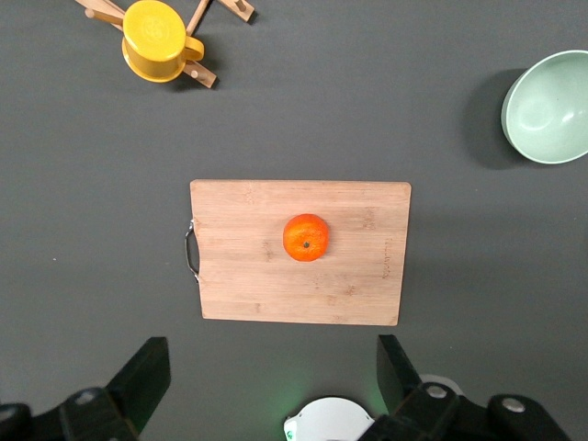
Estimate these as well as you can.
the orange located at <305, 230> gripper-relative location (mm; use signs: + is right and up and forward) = 22, 25, 333
